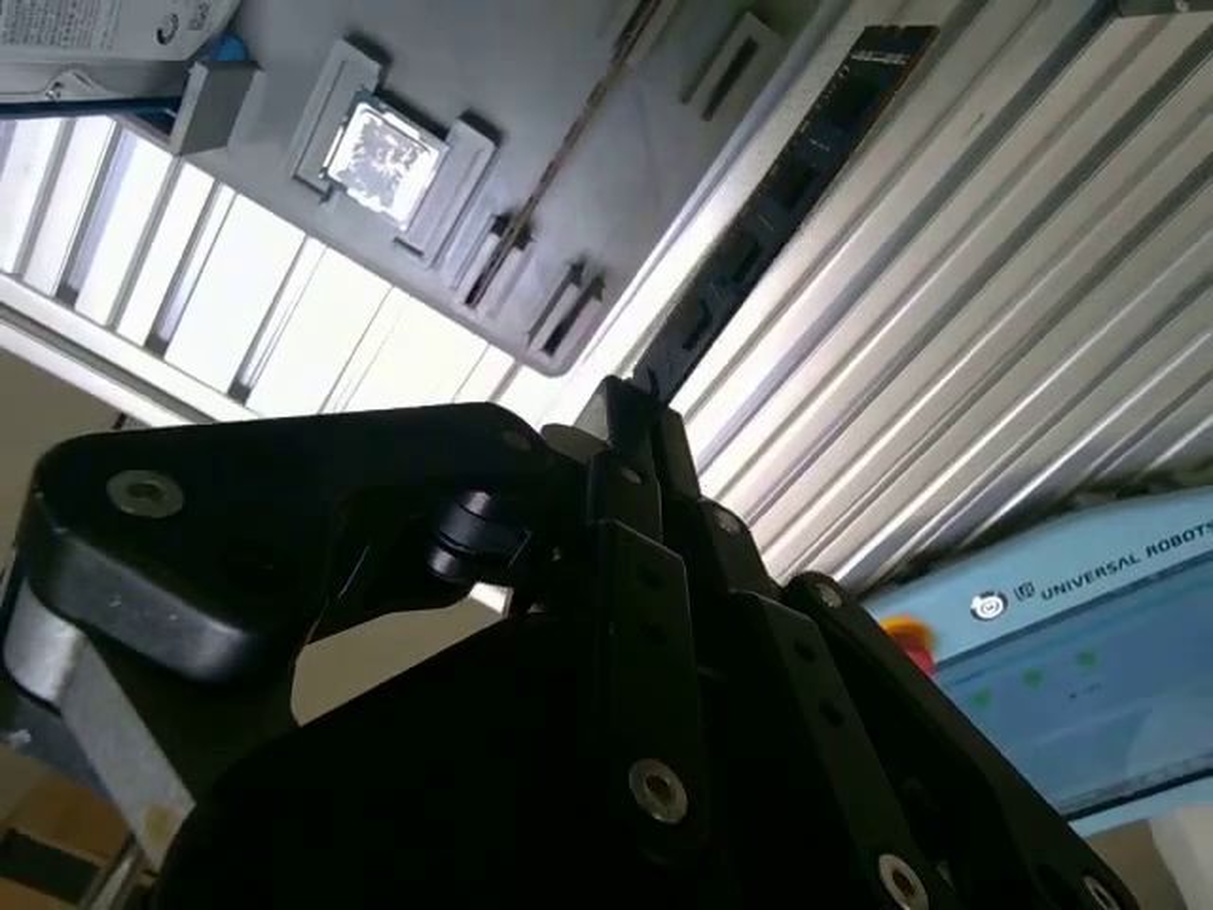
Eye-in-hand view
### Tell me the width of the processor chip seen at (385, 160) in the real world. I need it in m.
0.036 m

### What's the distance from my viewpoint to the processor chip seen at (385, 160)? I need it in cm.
27.6 cm

